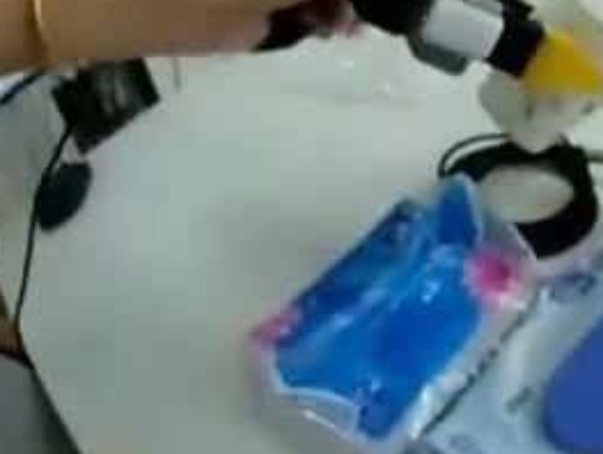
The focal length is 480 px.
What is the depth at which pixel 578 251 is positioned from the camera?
241mm

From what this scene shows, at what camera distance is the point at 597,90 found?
187mm

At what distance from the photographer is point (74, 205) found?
18.37 inches

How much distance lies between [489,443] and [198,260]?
0.233 metres

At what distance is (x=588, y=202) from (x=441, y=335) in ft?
0.435

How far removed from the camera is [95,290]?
356mm

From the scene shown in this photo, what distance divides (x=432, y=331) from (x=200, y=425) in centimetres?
12.9

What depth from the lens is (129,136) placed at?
57.8 centimetres

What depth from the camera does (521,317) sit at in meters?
0.216

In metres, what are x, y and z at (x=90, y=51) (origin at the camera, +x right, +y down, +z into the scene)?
(-0.087, -0.069, 0.172)

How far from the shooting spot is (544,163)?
308mm

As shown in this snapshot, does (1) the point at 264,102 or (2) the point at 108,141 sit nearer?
(1) the point at 264,102

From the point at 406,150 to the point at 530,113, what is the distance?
14.4 centimetres

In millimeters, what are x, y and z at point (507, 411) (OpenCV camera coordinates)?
(84, 78, 181)

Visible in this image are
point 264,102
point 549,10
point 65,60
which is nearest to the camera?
point 65,60

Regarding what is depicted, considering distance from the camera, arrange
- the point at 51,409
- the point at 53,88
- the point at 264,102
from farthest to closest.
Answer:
the point at 53,88 → the point at 264,102 → the point at 51,409

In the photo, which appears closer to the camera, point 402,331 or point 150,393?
point 402,331

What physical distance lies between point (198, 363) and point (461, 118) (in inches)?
11.08

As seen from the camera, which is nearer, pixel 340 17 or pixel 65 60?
pixel 65 60

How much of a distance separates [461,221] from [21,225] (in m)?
0.490

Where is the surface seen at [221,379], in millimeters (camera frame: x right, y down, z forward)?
(-46, 80, 254)

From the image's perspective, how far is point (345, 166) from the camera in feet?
1.226

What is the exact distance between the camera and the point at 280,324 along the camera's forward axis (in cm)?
25.2
